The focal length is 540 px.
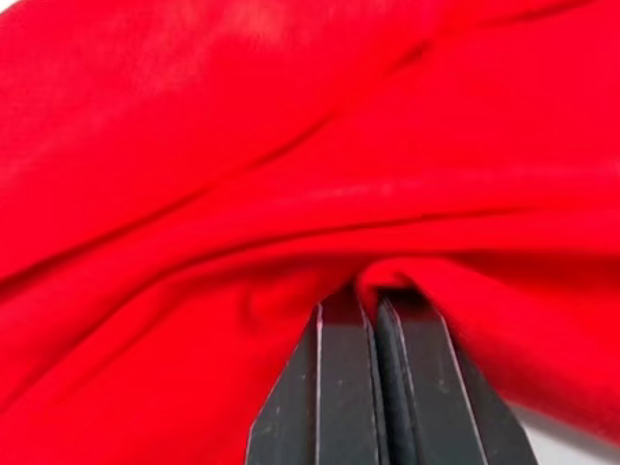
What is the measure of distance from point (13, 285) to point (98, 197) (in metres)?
0.021

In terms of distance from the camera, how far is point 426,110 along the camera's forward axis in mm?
105

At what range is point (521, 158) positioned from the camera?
0.323ft

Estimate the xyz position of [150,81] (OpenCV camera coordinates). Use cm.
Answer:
(-3.0, -2.8, 10.3)

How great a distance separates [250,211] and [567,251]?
5.3cm

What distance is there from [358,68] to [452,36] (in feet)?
0.080

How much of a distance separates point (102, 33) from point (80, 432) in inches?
2.94

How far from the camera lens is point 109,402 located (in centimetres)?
9.4

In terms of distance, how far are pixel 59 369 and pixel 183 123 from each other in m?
0.049

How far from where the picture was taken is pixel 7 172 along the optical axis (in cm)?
9.7

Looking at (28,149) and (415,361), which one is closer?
(415,361)

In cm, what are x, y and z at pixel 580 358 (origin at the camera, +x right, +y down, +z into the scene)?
(4.2, 1.9, 8.1)

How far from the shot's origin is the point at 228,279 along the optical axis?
0.314ft

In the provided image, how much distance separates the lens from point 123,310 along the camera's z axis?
0.095m

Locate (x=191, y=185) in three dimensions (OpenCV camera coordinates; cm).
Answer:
(-2.1, -0.9, 9.9)

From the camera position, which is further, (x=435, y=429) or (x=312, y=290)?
(x=312, y=290)

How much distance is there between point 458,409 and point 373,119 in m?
0.061

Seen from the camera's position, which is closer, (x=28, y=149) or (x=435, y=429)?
(x=435, y=429)

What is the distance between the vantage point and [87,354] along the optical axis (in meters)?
0.095

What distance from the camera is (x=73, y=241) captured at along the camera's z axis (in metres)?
0.096

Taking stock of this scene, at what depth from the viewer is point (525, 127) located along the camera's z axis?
0.340 feet
